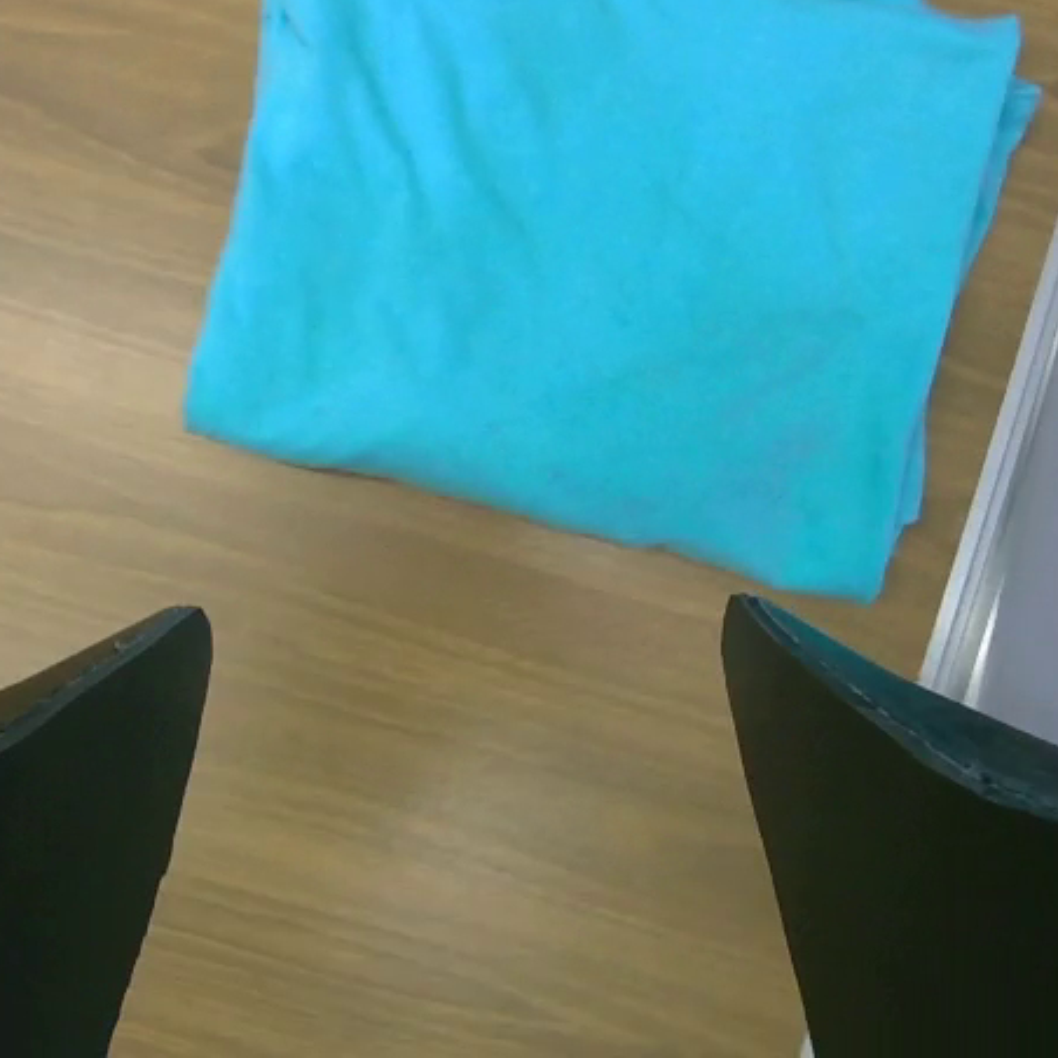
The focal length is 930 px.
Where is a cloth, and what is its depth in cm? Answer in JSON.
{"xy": [602, 244], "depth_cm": 31.4}
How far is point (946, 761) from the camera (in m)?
0.08
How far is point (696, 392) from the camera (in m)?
0.31
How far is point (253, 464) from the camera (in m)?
0.34
